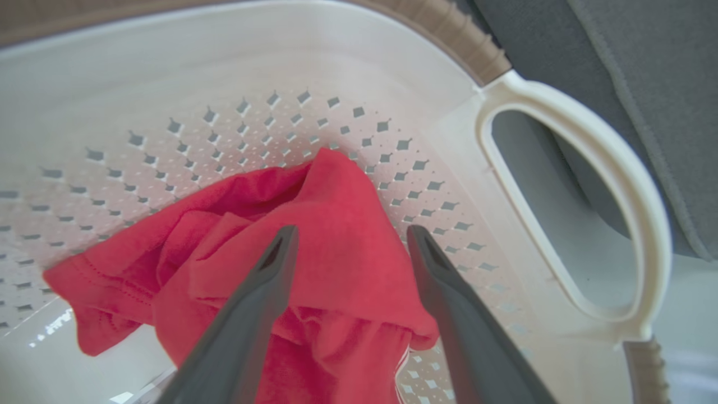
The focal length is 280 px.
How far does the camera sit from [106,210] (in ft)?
0.353

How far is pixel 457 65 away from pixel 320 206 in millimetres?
71

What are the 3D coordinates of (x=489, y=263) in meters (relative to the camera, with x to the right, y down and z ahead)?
(0.062, 0.032, 0.127)

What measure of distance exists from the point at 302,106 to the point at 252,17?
4.5 cm

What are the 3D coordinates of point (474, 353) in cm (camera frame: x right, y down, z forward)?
(2.5, 3.4, 5.7)

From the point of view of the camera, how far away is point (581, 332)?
0.354 ft

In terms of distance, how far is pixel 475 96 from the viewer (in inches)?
3.59

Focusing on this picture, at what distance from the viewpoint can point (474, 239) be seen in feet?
0.416

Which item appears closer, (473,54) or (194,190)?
(473,54)

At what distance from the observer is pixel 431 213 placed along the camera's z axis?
0.446 ft

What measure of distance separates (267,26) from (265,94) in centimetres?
2.9

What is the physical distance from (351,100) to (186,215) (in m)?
0.096

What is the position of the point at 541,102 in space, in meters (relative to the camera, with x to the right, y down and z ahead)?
(0.058, -0.029, 0.084)

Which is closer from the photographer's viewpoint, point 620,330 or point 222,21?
point 222,21

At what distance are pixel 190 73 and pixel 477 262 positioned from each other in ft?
0.445

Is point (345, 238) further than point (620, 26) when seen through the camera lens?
No

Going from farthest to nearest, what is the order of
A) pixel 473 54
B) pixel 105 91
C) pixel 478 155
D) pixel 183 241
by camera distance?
pixel 183 241
pixel 478 155
pixel 473 54
pixel 105 91

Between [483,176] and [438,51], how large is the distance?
51 mm

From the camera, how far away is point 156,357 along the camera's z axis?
0.140m

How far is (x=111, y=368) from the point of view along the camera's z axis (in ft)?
0.426

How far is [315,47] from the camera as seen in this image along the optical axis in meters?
0.083

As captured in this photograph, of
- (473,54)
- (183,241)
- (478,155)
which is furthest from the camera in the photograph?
(183,241)

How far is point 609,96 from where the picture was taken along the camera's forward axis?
0.225 meters
